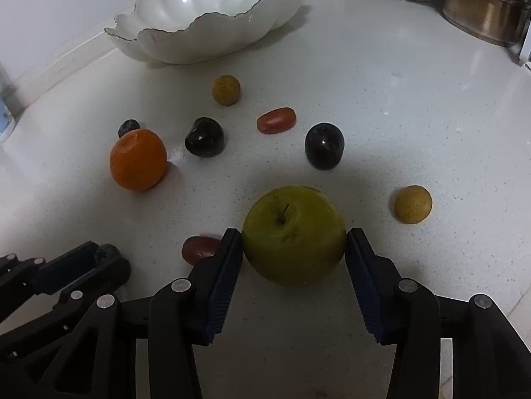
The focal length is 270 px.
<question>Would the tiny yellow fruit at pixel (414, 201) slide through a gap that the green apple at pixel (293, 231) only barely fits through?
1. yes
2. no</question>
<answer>1</answer>
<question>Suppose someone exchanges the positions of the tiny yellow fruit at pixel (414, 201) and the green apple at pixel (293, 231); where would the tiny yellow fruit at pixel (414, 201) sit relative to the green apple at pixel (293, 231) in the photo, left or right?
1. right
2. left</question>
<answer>2</answer>
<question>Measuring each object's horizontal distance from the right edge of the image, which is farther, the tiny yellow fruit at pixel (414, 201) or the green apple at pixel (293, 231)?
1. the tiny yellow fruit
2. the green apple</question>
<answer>2</answer>
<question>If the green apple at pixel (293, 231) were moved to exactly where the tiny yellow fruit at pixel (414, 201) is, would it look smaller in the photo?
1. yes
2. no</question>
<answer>1</answer>
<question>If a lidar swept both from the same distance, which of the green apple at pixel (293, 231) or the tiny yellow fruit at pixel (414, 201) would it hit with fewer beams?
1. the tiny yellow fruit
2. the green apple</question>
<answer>1</answer>
